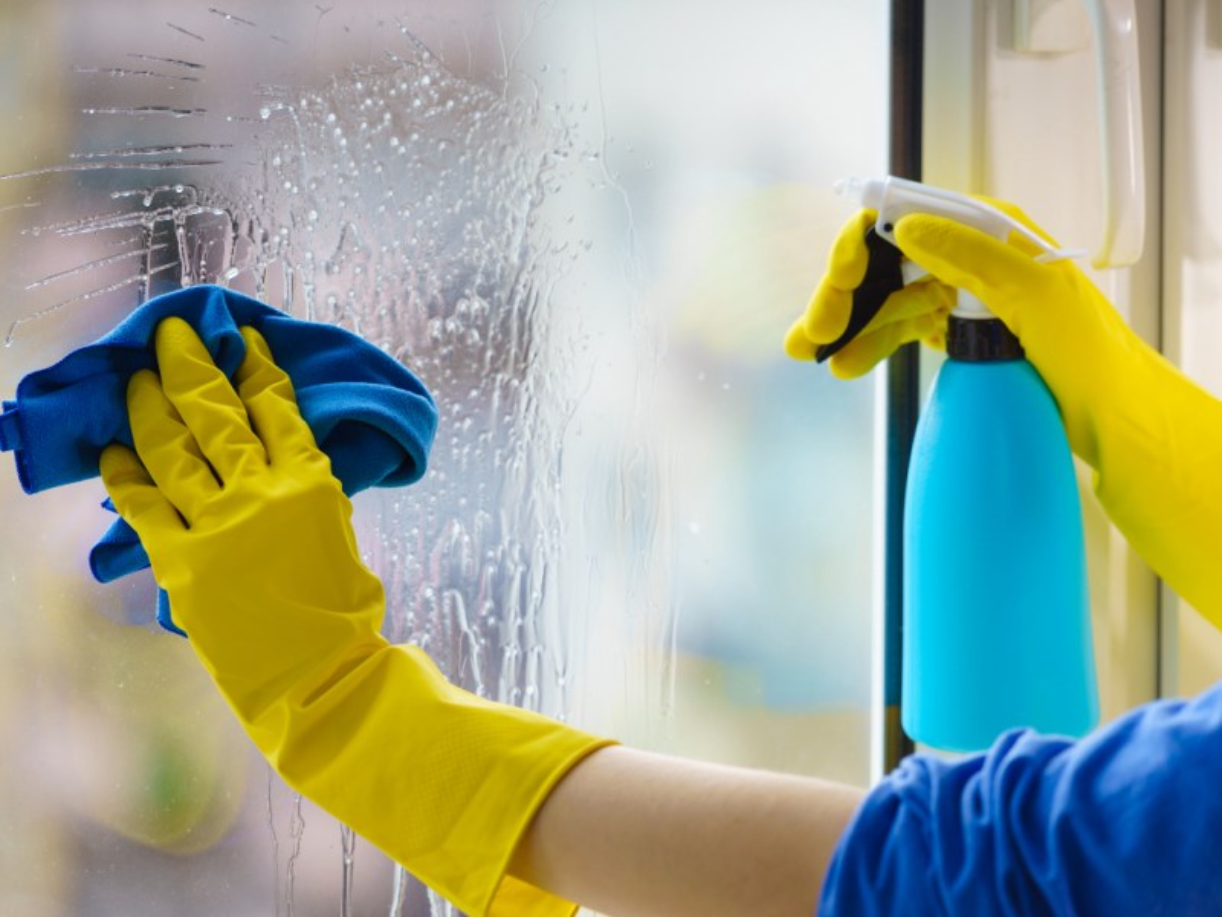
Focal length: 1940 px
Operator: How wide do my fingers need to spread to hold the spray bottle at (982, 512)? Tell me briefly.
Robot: Width-wise, the spray bottle at (982, 512) comes in at 0.076m.
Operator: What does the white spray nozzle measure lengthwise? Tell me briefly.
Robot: The estimated length of the white spray nozzle is 0.108m.
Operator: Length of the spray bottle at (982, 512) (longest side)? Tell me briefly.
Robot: The maximum extent of the spray bottle at (982, 512) is roughly 0.232m.
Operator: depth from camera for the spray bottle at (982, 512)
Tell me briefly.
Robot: From the viewpoint of this photo, the spray bottle at (982, 512) is 0.836m away.
